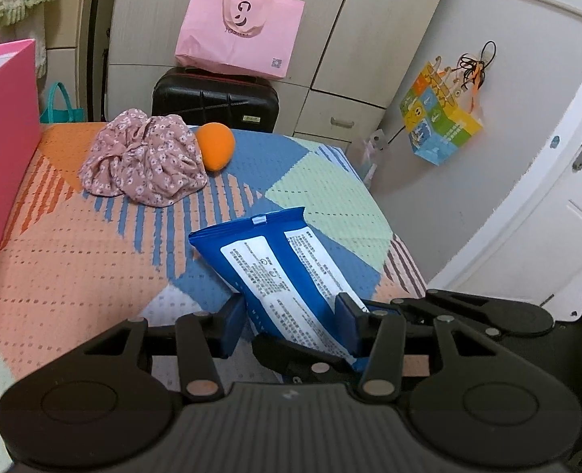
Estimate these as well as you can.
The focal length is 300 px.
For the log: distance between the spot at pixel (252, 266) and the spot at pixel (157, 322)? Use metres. My estimate is 0.067 metres.
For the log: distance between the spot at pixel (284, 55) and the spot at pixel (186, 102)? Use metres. My estimate is 0.294 metres.
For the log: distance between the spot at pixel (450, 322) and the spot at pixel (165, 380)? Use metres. My estimate is 0.140 metres.
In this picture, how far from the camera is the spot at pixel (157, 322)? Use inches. I'd estimate 6.3 inches.
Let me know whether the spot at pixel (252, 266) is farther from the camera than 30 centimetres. No.
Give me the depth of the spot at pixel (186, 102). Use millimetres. The camera is 691 millimetres from the spot at pixel (186, 102).
